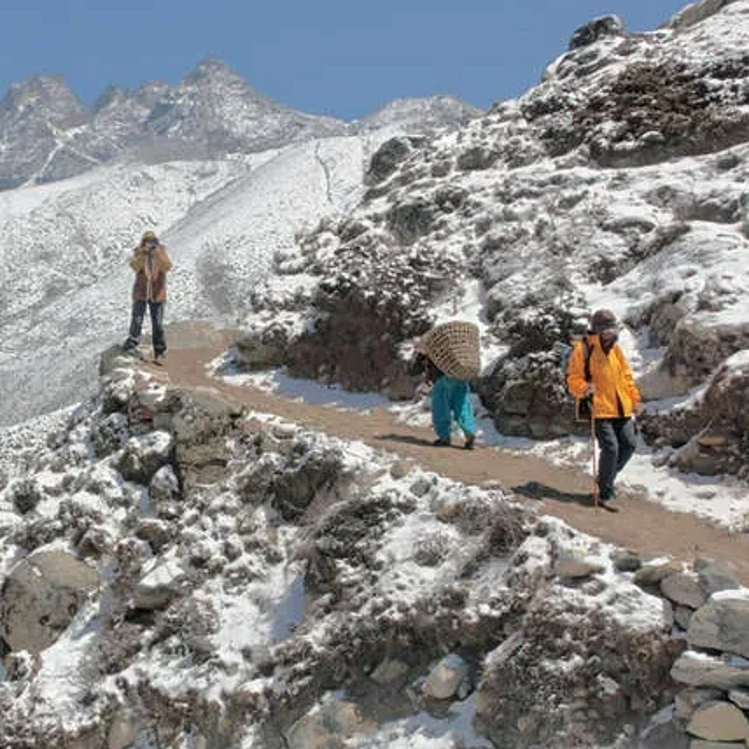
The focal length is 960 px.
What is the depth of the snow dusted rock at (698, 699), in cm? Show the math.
Edge pixels: (677, 716), (721, 691)
Physical size ~ 40.4 cm
Apparent size = sqrt((721 - 677)**2 + (716 - 691)**2) = 51 px
Depth = focal length * physical size / apparent size = 960 * 40.4 / 51 = 760.5 cm
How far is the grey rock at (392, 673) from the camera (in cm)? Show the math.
Edge pixels: (370, 674), (407, 673)
Physical size ~ 37.3 cm
Apparent size = sqrt((407 - 370)**2 + (674 - 673)**2) = 37 px
Depth = focal length * physical size / apparent size = 960 * 37.3 / 37 = 967.8 cm
